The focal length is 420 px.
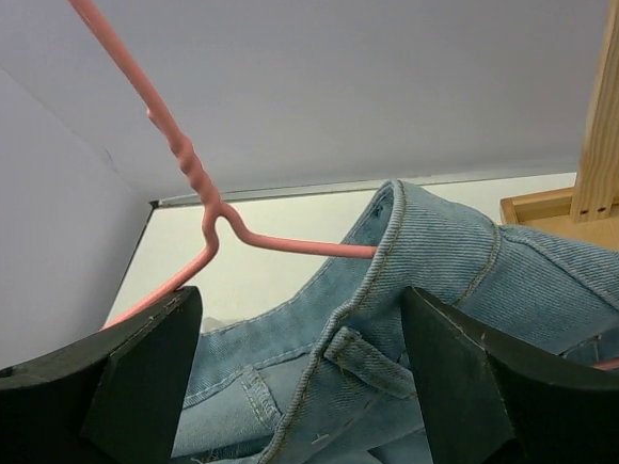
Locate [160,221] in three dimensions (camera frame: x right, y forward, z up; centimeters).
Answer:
(-35.7, 99.9, 2.6)

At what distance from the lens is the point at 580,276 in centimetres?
14.5

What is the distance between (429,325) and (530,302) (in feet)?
0.184

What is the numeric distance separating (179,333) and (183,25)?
61.9 centimetres

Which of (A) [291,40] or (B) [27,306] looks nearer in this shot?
(A) [291,40]

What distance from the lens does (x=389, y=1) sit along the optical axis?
538mm

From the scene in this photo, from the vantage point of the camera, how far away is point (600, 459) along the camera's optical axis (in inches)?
2.13

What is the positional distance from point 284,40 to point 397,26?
0.162 m

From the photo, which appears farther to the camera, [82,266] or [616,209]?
[82,266]

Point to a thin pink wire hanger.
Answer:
[183, 155]

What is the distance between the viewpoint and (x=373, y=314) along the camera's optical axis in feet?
0.486

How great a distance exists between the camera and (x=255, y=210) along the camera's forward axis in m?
0.903

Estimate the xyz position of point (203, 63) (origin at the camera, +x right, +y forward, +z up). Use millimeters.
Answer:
(-172, 675, 272)

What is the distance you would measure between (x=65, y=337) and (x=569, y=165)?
0.991 metres

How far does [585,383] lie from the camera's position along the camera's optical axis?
0.203 ft

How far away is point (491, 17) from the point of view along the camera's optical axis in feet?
1.750

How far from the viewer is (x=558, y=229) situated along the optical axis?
0.637m

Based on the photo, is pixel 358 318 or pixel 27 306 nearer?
pixel 358 318
